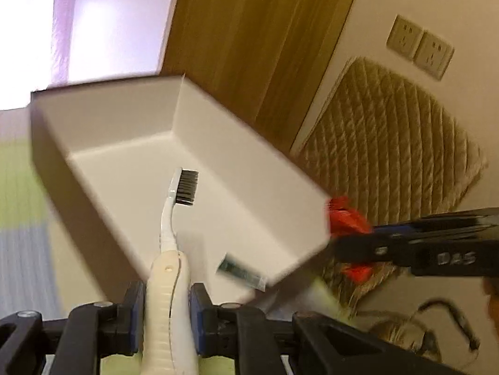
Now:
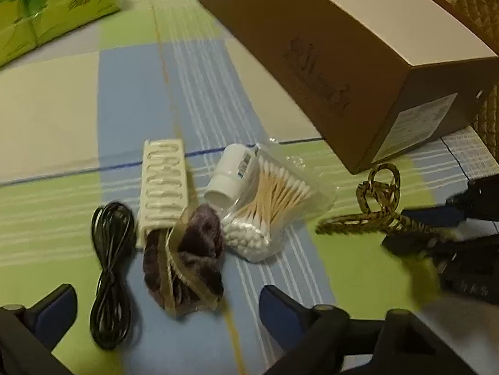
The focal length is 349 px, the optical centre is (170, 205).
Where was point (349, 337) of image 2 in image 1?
on the gripper
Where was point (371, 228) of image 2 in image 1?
out of view
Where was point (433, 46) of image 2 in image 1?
[277, 201]
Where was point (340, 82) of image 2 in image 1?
hidden
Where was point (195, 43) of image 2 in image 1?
[19, 233]
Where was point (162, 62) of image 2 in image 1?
out of view
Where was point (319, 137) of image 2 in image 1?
hidden
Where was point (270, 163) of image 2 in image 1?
out of view
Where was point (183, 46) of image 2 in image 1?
[8, 237]
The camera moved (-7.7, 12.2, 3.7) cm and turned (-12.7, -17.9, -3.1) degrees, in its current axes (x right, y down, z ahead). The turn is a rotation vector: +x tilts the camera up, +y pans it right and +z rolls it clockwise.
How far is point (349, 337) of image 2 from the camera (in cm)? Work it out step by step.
In image 1: it moves with the camera, so can't triangulate
Depth ≈ 8.4 cm
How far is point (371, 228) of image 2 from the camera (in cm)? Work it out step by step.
In image 1: out of view, so can't triangulate
Depth ≈ 23.5 cm
